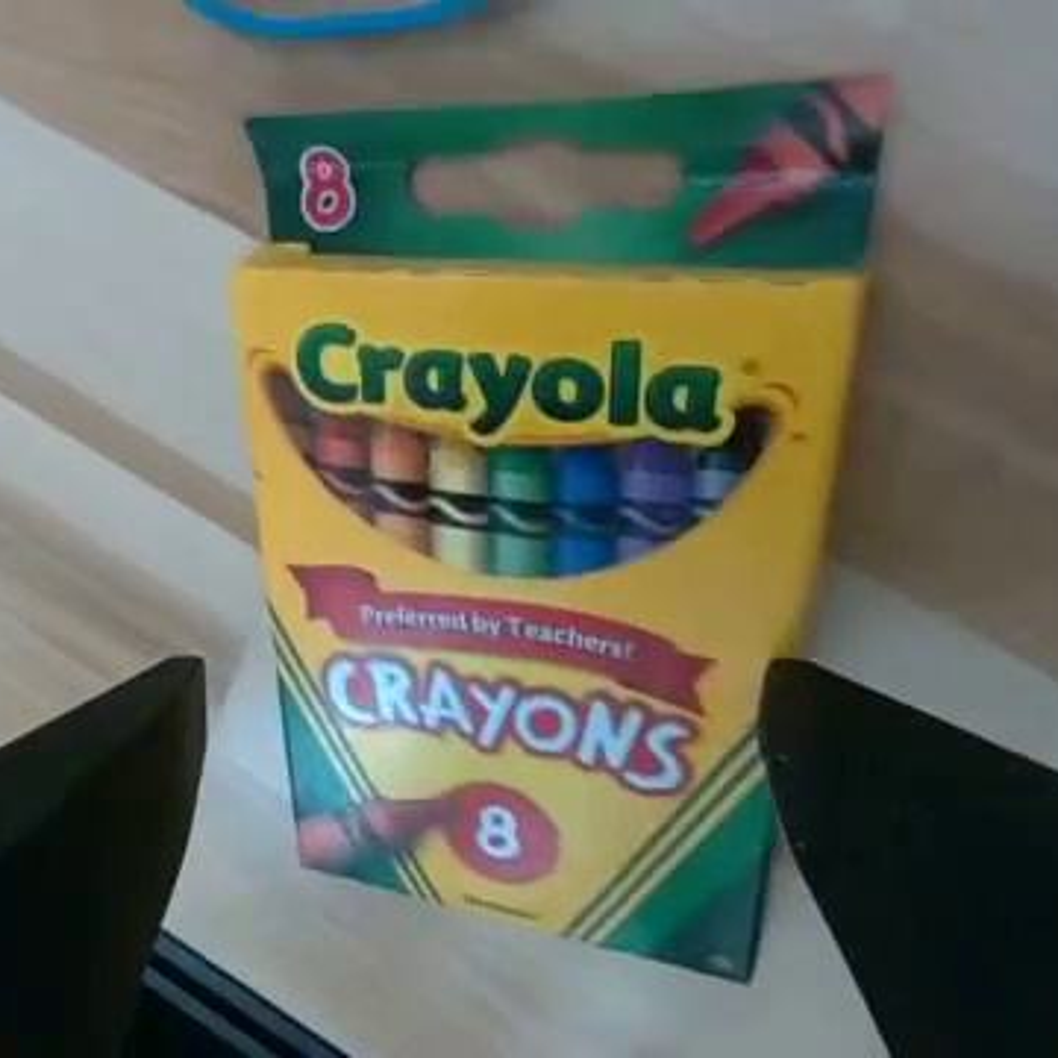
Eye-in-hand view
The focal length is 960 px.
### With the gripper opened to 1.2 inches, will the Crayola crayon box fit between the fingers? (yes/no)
no

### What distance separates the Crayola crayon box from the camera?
4.2 inches

